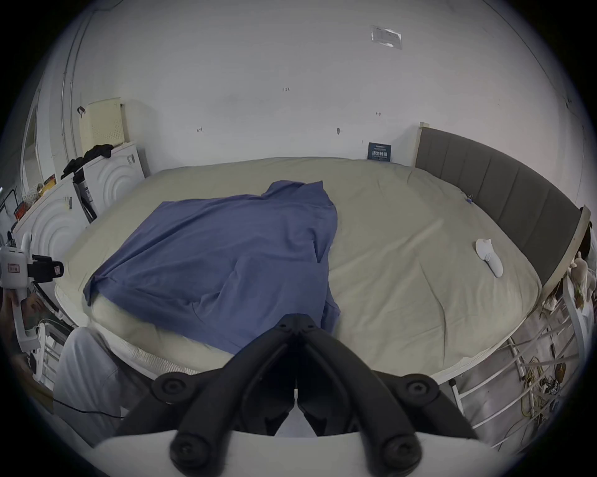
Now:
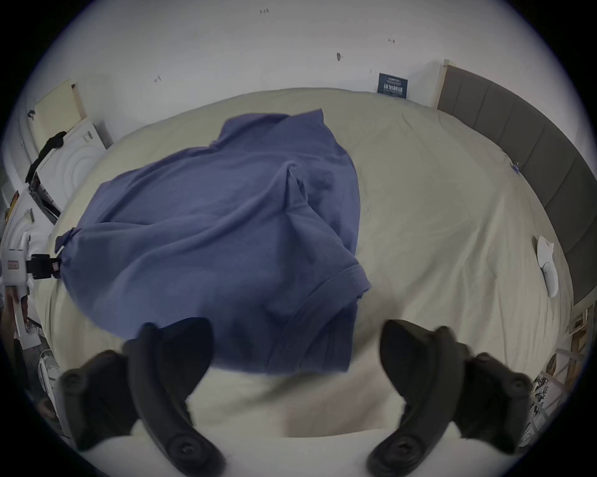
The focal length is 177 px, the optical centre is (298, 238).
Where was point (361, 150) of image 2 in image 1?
[342, 203]
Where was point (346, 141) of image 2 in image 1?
[335, 198]
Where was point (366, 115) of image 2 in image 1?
[351, 181]
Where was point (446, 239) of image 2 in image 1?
[383, 240]
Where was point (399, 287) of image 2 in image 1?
[353, 254]
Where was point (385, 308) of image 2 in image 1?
[346, 260]
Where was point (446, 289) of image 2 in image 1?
[380, 257]
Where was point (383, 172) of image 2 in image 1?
[352, 213]
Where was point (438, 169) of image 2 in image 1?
[389, 210]
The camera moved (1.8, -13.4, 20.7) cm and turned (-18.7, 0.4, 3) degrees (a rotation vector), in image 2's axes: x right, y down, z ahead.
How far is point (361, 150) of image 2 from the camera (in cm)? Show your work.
Match in image 1: (342, 203)
Lens distortion: too large to triangulate
Estimated depth ≈ 26.0 cm
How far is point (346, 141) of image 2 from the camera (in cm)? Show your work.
Match in image 1: (335, 198)
Lens distortion: too large to triangulate
Estimated depth ≈ 27.6 cm
